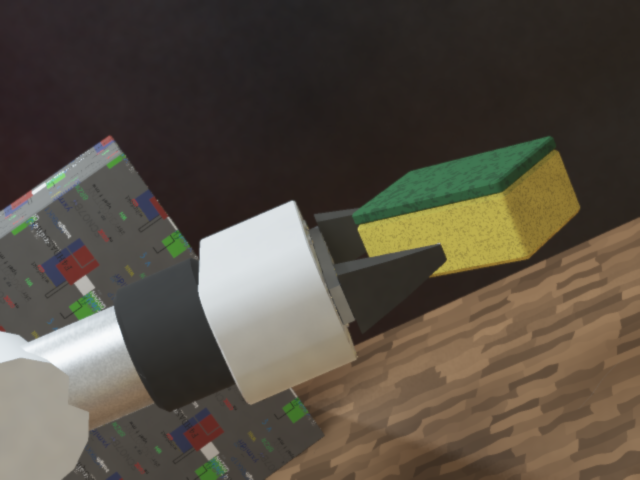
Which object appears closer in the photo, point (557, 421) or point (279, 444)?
point (557, 421)

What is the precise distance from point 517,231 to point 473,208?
22mm

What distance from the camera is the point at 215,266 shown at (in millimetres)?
655

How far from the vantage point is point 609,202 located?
43.63 inches

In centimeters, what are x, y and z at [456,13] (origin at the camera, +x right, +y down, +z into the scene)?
(10.0, -16.5, 105.4)

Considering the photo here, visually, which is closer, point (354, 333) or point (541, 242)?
point (541, 242)

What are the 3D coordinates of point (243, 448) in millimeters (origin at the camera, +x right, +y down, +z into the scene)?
(-45, 122, 845)

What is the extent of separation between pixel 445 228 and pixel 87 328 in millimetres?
171

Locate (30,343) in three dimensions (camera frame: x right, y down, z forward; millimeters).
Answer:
(-136, 49, 679)

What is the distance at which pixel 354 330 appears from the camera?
1.197m

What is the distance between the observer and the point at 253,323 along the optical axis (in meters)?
0.611

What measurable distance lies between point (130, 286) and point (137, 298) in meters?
0.014

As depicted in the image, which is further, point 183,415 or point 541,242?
point 183,415

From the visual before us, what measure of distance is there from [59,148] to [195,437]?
0.396 meters

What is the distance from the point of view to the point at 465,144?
1.103 m

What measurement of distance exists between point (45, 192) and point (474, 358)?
0.262 m

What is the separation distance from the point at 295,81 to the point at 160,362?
48.3cm

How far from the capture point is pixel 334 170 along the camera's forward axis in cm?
113.0

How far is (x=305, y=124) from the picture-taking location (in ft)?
3.657

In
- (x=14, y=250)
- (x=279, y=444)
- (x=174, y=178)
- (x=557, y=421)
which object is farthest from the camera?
(x=174, y=178)

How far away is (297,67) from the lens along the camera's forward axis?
1093mm

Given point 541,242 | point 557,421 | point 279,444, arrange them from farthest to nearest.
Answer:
point 279,444 → point 557,421 → point 541,242

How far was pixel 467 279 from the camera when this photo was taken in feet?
3.802
